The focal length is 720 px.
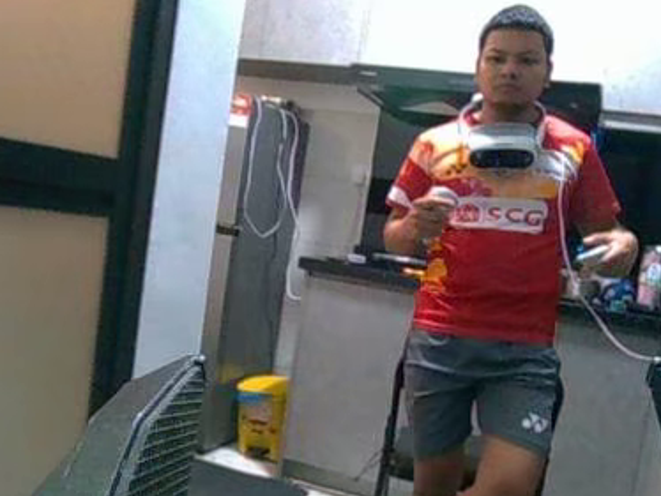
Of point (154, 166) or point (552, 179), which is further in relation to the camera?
point (552, 179)

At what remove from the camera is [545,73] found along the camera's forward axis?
4.539 ft

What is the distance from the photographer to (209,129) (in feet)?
3.862

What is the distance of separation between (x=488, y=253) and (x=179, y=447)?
1.314 m

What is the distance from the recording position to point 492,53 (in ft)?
4.532

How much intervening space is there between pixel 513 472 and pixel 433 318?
0.328 metres

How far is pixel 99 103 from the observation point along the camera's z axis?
97.6 centimetres

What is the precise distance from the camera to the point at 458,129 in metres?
1.444

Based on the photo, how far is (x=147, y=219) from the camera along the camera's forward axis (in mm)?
1066

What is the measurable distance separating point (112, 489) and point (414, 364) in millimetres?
1354

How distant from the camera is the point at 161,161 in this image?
3.556ft

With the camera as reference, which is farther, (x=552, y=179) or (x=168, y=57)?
(x=552, y=179)

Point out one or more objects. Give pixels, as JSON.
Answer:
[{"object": "black stool", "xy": [403, 466]}]

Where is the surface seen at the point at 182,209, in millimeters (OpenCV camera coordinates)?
(-231, -61, 1151)

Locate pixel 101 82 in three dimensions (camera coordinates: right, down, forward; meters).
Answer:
(-0.301, -0.219, 0.973)

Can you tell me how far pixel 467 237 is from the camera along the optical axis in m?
1.393

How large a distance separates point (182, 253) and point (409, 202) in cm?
51.5
